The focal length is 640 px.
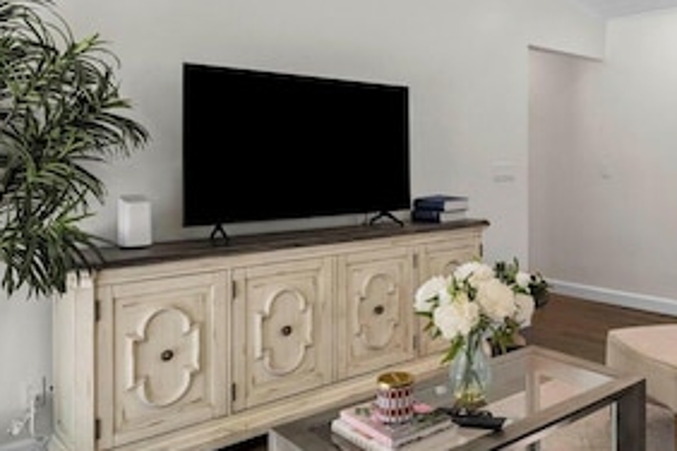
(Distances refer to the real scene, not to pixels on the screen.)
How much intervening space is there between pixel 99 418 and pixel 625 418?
194 centimetres

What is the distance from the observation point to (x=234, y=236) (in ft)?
11.1

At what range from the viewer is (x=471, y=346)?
189 centimetres

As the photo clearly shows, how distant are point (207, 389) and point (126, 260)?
2.15 ft

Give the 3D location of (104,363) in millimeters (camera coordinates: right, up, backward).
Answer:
(-815, -505, -2776)

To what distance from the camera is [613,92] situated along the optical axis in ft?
16.6

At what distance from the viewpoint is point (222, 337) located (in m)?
2.97

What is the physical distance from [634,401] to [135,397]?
1905 millimetres

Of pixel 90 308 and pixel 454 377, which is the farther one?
pixel 90 308

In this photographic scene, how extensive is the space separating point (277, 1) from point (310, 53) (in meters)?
0.32

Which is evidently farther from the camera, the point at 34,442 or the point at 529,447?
the point at 34,442

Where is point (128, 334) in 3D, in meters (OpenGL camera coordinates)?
(-0.74, -0.41, -2.80)

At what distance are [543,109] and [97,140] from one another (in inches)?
166

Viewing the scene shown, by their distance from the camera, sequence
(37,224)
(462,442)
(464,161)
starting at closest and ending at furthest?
1. (462,442)
2. (37,224)
3. (464,161)

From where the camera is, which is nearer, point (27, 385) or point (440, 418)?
point (440, 418)

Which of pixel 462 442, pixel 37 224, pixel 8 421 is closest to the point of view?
pixel 462 442

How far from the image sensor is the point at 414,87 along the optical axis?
3.99 meters

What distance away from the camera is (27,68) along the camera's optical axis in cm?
260

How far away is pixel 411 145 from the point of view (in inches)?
158

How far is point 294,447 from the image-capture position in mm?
1860

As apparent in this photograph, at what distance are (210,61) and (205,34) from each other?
0.42ft

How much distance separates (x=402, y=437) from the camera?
1.78m

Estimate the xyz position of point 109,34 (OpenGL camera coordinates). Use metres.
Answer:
(-0.95, 0.86, -3.15)
